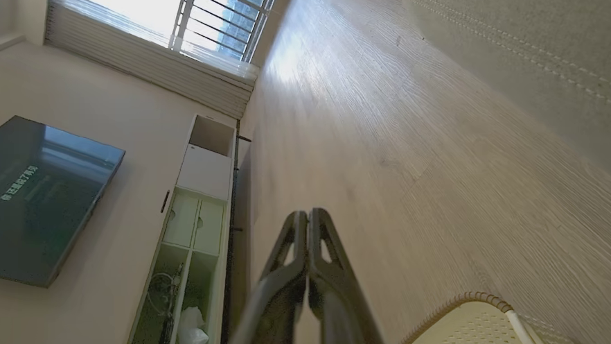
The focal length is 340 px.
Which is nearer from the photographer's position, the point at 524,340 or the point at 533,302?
the point at 524,340

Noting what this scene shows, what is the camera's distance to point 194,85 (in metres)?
3.516

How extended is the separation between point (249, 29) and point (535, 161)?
3440mm

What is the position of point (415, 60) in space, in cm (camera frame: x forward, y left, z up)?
(95.1, -30.7, 30.9)

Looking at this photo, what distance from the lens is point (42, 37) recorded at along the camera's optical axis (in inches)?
125.19

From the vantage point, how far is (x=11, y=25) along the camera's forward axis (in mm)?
3055

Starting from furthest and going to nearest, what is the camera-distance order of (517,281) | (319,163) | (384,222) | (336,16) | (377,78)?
(336,16) > (319,163) > (377,78) > (384,222) > (517,281)

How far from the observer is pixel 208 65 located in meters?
3.429

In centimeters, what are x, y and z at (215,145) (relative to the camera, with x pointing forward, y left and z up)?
(253.2, 66.3, 19.5)

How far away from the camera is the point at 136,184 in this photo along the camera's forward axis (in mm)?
2311

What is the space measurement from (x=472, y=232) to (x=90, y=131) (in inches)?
108.15

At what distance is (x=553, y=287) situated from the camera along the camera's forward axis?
46.5 centimetres

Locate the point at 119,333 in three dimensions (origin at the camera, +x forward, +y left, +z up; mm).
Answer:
(1519, 819, -713)

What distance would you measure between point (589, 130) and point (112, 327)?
1.825 metres

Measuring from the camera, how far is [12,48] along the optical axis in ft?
9.702

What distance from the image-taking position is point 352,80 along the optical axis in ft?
4.302

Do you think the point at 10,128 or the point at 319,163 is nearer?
the point at 319,163

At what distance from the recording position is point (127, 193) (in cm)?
221.8

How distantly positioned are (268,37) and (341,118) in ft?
8.252

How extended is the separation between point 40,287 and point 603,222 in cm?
187.8

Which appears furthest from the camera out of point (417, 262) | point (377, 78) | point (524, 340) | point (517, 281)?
point (377, 78)

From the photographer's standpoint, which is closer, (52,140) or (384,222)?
(384,222)

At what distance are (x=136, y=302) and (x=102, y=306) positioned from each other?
35.0 cm
